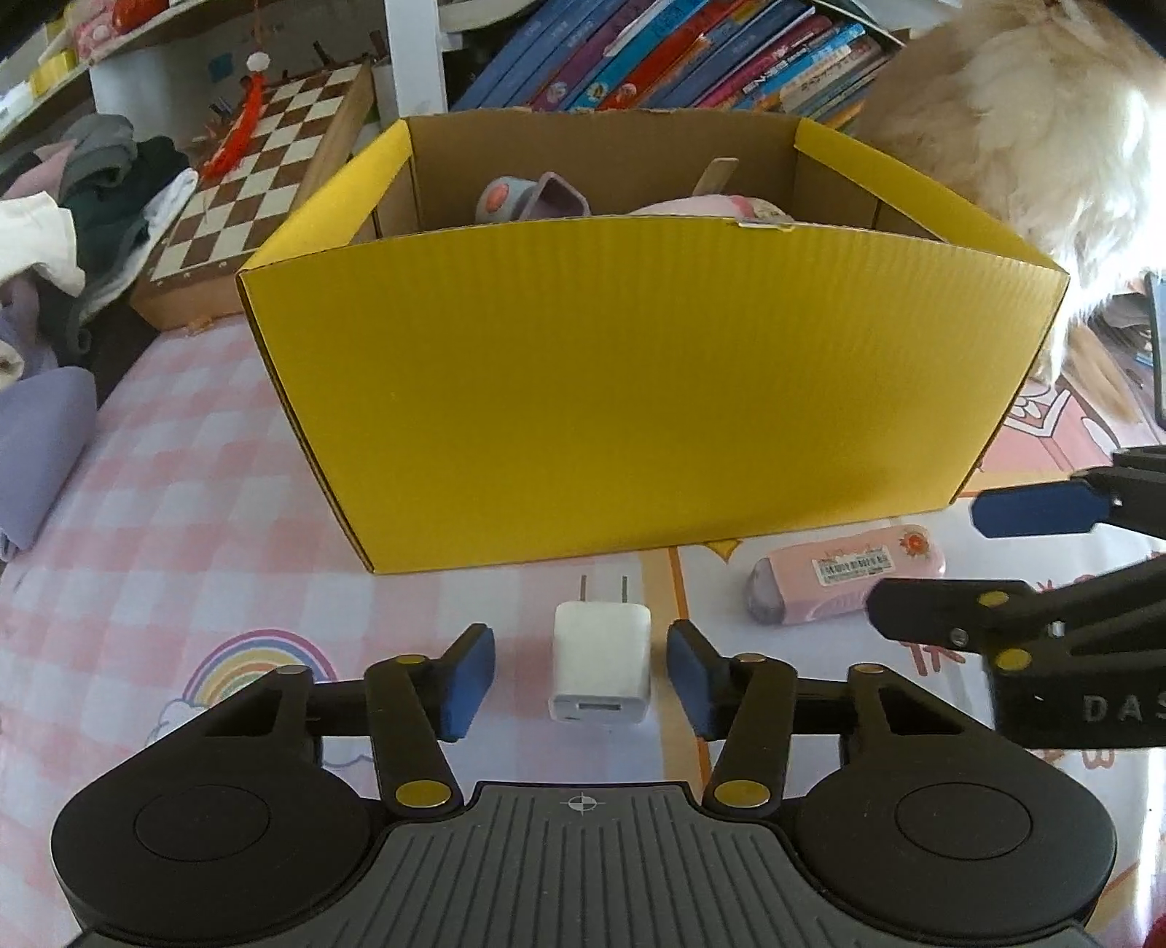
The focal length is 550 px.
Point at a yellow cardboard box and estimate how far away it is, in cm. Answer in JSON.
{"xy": [503, 393], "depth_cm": 12.9}
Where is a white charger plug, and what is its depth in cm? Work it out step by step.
Pixel: (601, 639)
Edges: (598, 722), (602, 602)
Size in the image = √((602 − 598)² + (722 − 602)²) = 120 px
True size ≈ 3.3 cm
Distance = focal length × true size / size in the image = 550 × 3.3 / 120 = 15.1 cm
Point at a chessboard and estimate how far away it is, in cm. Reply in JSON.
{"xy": [313, 117], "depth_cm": 32.8}
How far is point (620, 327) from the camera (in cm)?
11.9
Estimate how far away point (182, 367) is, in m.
0.283
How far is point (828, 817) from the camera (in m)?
0.053
